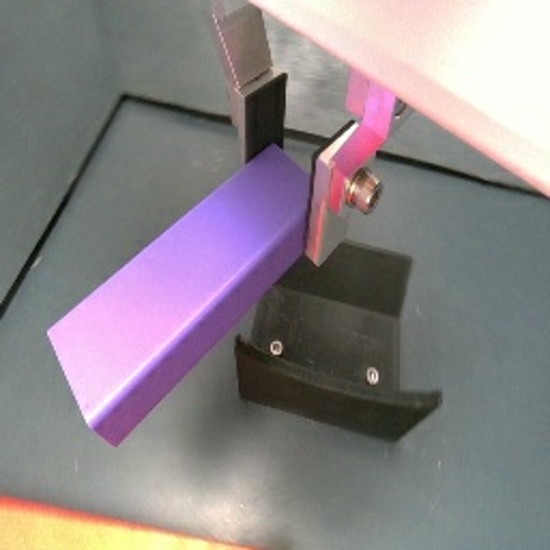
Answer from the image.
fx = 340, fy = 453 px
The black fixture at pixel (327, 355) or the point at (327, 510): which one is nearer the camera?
the point at (327, 510)
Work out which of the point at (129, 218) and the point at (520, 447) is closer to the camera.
the point at (520, 447)
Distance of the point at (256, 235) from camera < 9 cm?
no
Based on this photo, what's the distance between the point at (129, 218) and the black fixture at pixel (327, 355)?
21.1 cm
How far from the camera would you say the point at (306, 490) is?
23.5 cm
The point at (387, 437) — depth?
24.3 cm
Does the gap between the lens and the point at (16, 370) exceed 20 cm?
yes
